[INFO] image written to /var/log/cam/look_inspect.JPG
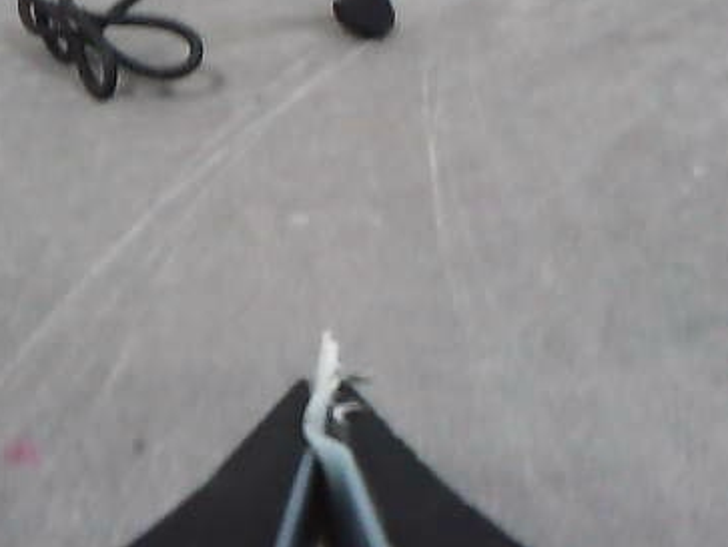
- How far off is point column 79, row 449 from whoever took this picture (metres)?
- I'd estimate 0.285 metres.
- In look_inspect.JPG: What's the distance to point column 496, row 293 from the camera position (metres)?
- 0.351 metres or so.
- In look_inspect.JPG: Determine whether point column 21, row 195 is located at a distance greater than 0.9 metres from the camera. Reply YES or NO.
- NO
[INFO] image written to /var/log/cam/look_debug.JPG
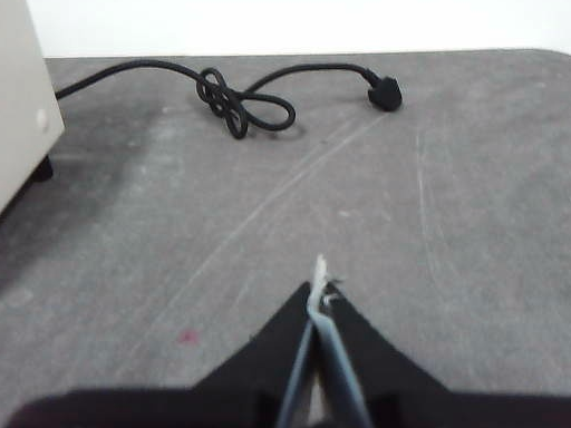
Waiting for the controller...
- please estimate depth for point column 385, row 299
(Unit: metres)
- Roughly 0.314 metres from the viewpoint.
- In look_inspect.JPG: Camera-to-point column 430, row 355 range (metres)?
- I'd estimate 0.323 metres.
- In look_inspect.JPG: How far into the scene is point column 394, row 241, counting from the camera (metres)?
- Depth: 0.380 metres.
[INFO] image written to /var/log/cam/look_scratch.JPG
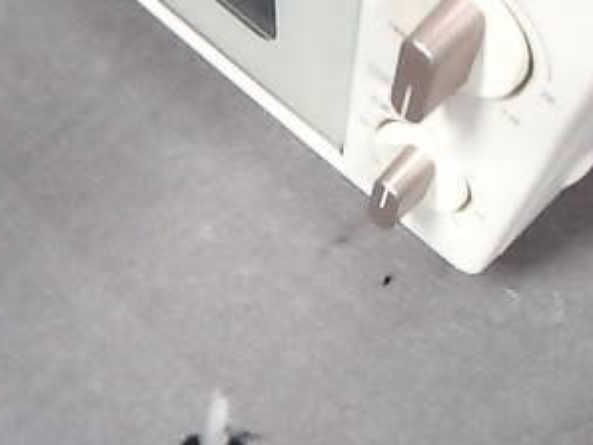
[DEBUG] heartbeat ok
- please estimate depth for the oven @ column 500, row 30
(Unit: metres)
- Maybe 0.205 metres.
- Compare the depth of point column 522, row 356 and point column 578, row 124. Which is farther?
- The more distant is point column 522, row 356.
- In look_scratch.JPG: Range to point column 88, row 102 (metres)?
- Roughly 0.385 metres from the viewpoint.
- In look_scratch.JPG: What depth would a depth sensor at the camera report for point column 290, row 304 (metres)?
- That's 0.355 metres.
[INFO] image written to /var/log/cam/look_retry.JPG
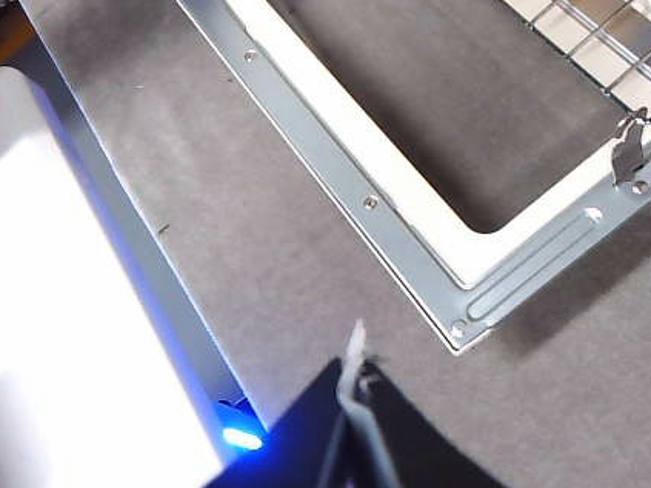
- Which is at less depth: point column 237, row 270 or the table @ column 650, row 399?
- The table @ column 650, row 399, I think.
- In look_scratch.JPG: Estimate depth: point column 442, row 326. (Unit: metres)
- 0.353 metres, roughly.
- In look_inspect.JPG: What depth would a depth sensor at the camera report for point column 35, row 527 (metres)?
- Roughly 0.261 metres from the viewpoint.
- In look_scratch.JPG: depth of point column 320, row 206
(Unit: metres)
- I'd estimate 0.370 metres.
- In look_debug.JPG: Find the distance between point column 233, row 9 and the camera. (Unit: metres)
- It's about 0.686 metres away.
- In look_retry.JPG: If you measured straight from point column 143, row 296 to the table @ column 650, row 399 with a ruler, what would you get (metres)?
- 0.286 metres or so.
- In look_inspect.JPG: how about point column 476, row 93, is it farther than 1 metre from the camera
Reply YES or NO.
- NO
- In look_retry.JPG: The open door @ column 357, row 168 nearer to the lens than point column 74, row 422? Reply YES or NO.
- YES
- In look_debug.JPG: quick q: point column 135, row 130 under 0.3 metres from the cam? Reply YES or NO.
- NO
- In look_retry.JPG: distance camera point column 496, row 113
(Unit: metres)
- Around 0.373 metres.
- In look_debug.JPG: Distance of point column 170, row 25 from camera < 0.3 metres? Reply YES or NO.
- NO
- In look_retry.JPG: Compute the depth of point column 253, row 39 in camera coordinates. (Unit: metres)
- Looks like 0.396 metres.
